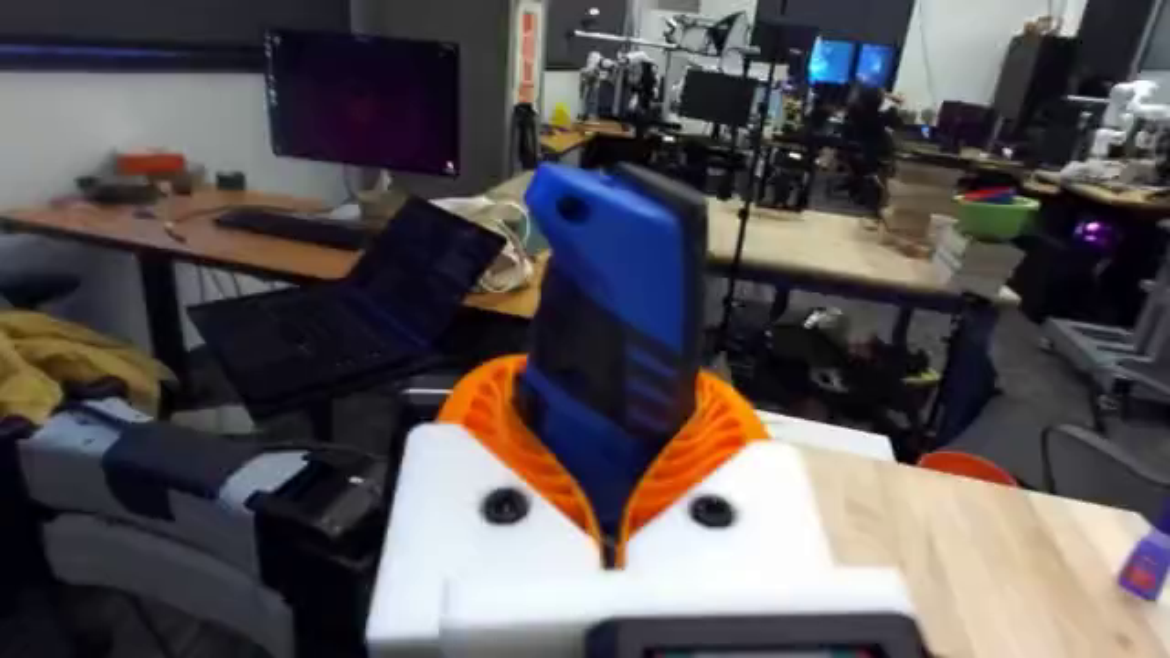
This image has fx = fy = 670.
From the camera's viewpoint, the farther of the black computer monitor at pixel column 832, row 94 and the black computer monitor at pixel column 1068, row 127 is the black computer monitor at pixel column 832, row 94.
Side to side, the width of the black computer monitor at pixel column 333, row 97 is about 33.3 centimetres.
